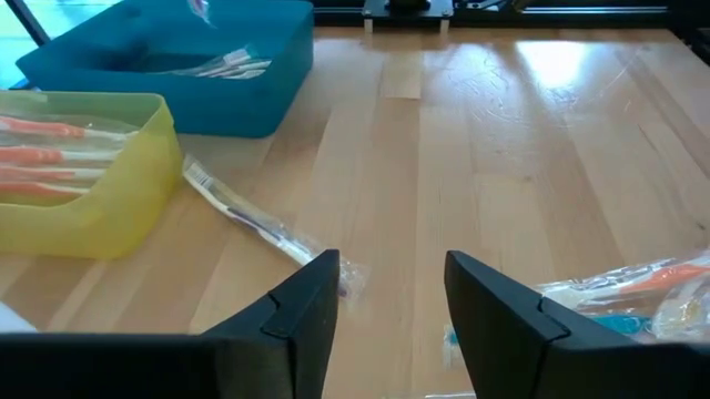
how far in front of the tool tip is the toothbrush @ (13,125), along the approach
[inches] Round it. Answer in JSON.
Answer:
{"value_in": 7}
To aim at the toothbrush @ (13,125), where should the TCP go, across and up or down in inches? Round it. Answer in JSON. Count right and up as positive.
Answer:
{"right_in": -11, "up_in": 1}
